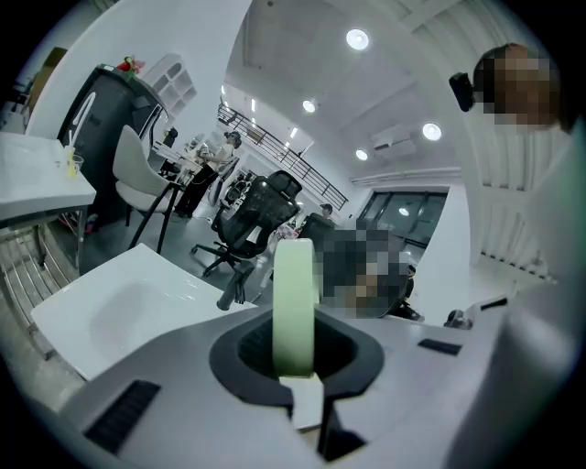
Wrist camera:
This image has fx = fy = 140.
Q: The point at (365,137) and the soap dish seen at (295,301): which one is nearer to the camera?
A: The soap dish seen at (295,301)
Q: closest to cam between the point at (255,147) and the point at (180,168)?
A: The point at (180,168)
Q: Tell me how far into the scene the point at (237,121) sits, measured from the camera. [feet] Roughly is fine.
A: 16 feet
Q: Give me the range from the camera to the point at (179,264). [feet] Roughly is fine.
A: 3 feet
Q: Can you estimate how far the point at (237,121) is from the point at (193,287)? [feet] Roughly is fine.
A: 24 feet
Q: Is the point at (183,154) further back in the scene than the point at (193,287)?
A: Yes
Q: Tell me how far it is between the point at (183,154) and the soap dish seen at (295,301). [feet] Roughly is fine.
A: 14 feet
